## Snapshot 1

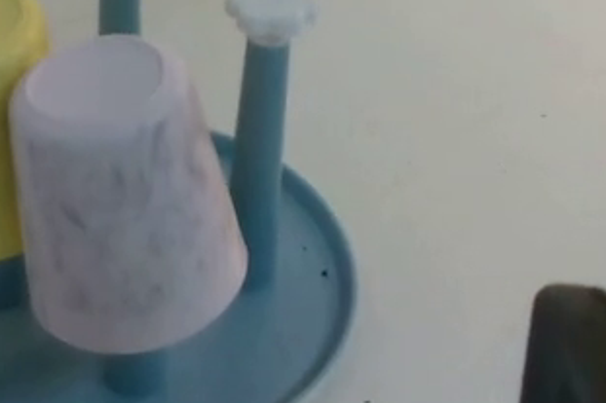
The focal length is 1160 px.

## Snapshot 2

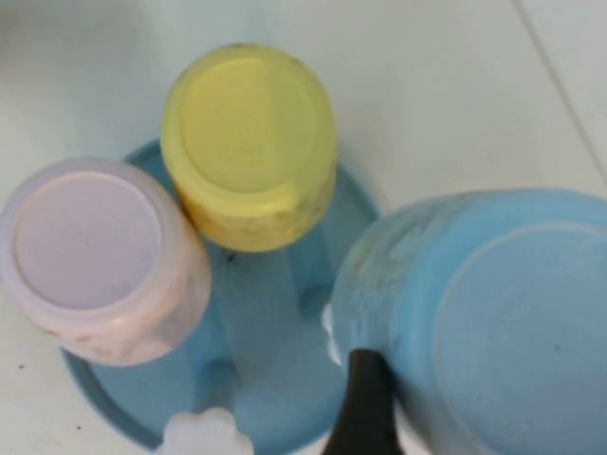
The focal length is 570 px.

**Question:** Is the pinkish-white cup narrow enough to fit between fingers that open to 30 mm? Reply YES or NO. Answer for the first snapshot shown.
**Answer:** NO.

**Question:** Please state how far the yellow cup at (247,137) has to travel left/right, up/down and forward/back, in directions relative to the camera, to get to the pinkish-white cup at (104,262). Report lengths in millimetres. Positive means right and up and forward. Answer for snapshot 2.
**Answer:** (-45, -42, -8)

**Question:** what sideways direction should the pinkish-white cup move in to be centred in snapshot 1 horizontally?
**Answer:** right

